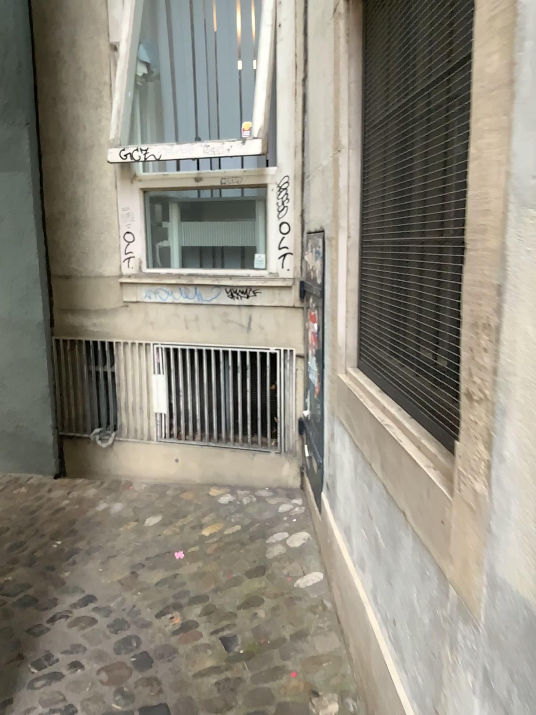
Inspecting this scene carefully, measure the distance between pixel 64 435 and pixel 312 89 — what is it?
2.56 meters

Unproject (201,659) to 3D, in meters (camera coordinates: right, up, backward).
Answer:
(-0.23, -1.08, -2.08)

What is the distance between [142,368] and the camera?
11.5 feet

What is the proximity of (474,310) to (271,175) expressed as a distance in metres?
2.29

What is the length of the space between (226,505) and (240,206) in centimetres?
162

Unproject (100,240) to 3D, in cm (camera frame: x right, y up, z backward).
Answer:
(-96, 63, -344)

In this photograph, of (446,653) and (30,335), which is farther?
(30,335)

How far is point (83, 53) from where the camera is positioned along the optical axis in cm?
329

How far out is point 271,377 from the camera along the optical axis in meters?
3.29

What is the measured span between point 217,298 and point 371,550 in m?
1.87

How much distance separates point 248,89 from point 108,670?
10.1 feet

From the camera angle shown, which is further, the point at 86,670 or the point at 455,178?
the point at 86,670

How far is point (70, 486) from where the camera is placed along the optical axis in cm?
365

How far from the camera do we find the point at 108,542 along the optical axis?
2.93 meters

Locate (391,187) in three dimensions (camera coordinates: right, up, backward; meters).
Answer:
(0.36, 0.47, -1.74)

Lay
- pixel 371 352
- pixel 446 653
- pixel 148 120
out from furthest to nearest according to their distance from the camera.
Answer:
pixel 148 120
pixel 371 352
pixel 446 653

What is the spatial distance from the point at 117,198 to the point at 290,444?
5.57 ft

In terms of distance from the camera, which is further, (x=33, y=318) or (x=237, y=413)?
(x=33, y=318)

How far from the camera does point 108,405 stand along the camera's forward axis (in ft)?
12.0

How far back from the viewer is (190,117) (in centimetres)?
368

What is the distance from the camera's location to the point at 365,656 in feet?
5.60

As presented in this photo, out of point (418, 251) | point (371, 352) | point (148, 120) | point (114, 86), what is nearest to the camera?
point (418, 251)

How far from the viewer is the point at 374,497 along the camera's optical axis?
169 cm
